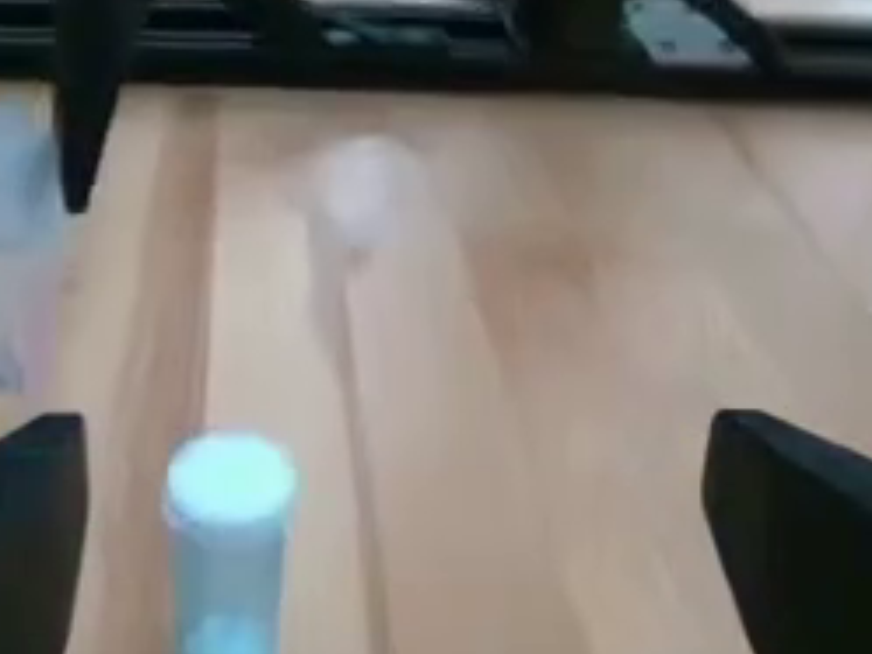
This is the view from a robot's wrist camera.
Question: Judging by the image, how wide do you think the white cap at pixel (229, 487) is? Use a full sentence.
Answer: Edge to edge, the white cap at pixel (229, 487) spans 2.5 cm.

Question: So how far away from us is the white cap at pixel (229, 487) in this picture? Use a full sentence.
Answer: From the look of it, the white cap at pixel (229, 487) is 22.5 cm from the camera.

